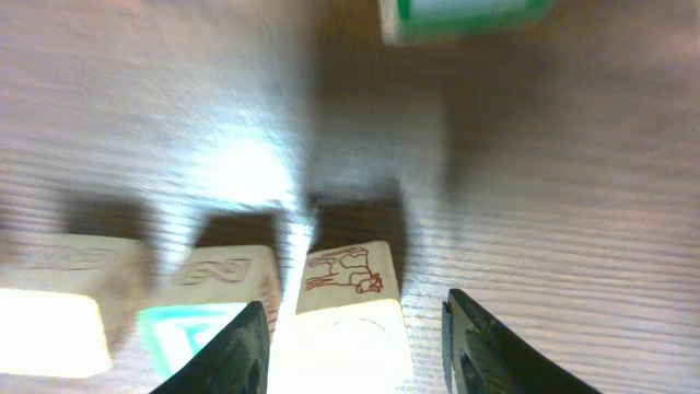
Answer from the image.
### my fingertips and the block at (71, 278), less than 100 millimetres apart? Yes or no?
yes

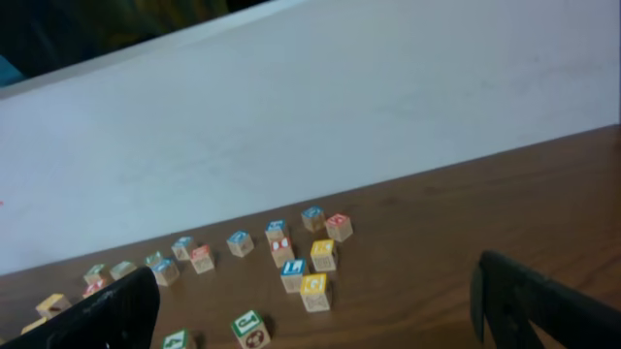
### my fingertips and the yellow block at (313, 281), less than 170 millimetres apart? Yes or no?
no

